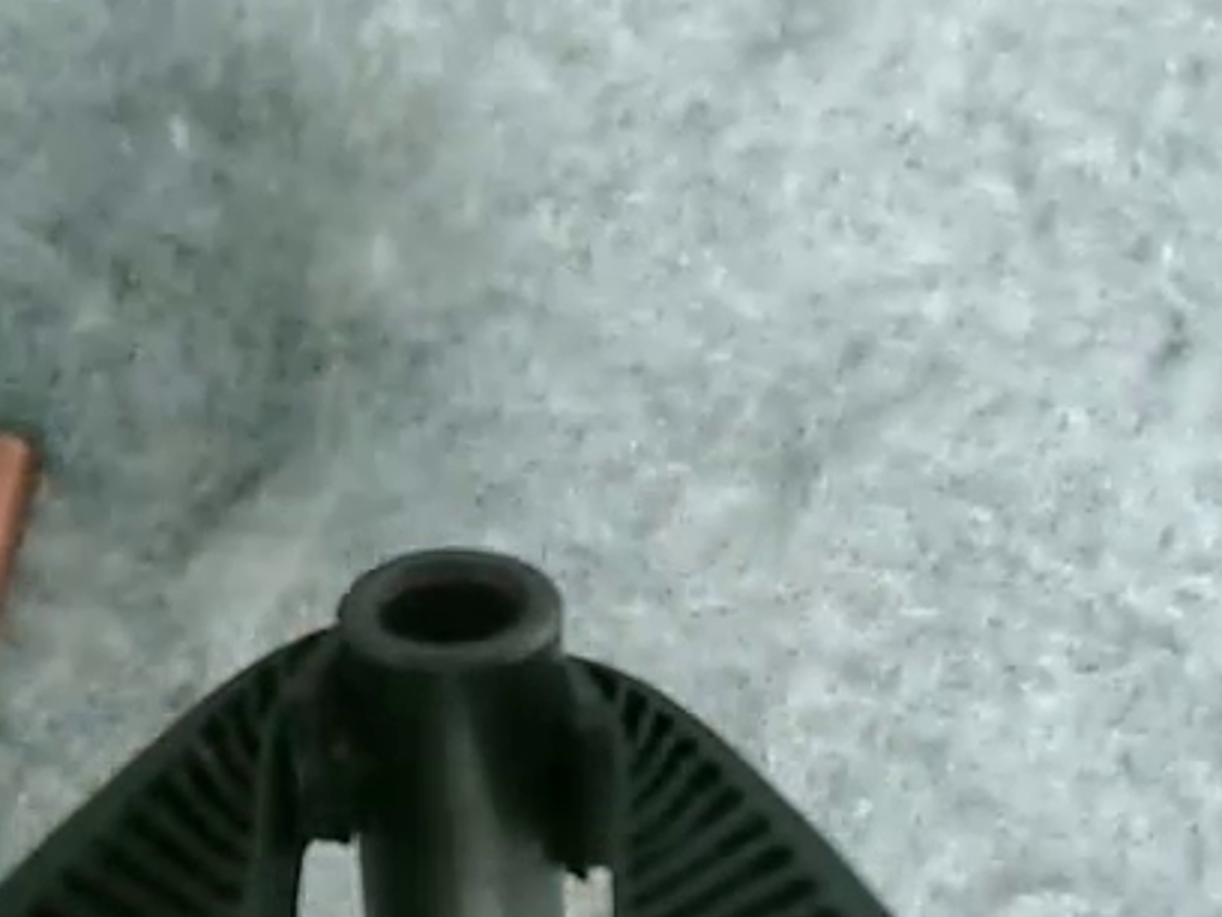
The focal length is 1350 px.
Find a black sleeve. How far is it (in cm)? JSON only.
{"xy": [450, 822], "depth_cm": 11.3}
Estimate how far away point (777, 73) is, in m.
0.216
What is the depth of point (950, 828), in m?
0.194
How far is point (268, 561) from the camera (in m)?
0.192
